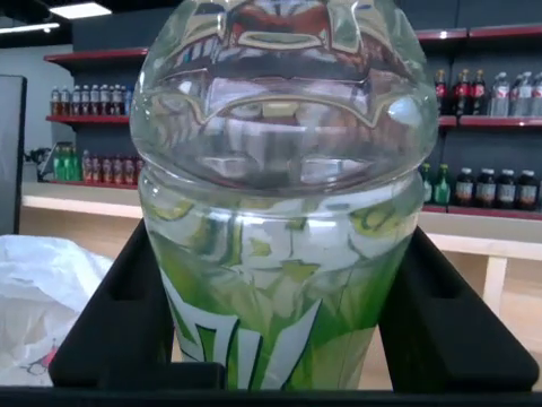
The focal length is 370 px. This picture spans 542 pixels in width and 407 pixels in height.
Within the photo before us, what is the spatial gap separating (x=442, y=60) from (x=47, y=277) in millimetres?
1907

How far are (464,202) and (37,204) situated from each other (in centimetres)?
171.7

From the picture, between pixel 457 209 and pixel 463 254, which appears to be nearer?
pixel 463 254

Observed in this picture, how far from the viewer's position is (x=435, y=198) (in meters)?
1.791

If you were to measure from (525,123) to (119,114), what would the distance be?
6.589ft

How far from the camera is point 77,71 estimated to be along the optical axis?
2.130 metres

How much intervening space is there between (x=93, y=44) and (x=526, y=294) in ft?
8.060

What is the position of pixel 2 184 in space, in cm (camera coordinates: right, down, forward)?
(-46.2, -3.2, 60.2)

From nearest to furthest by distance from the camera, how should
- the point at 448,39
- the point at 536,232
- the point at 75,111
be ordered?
the point at 536,232, the point at 448,39, the point at 75,111

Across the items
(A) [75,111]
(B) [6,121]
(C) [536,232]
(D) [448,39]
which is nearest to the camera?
(C) [536,232]

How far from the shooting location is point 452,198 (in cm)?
179.3

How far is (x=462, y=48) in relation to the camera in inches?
67.09

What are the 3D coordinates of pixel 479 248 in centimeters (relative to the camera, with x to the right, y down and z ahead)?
(23.1, 5.0, 42.6)

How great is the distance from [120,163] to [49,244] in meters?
1.765

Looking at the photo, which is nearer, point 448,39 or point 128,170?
point 448,39

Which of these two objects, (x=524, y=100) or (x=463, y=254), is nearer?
(x=463, y=254)

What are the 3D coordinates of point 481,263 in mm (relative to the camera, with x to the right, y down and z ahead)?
(247, 71, 451)

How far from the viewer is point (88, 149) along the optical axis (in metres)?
2.260

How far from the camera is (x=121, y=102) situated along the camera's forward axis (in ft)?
6.752

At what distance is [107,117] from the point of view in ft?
6.587

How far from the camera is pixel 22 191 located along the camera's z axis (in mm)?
642

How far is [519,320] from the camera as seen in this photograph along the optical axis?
1.700 feet

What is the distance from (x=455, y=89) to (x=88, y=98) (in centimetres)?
190.8
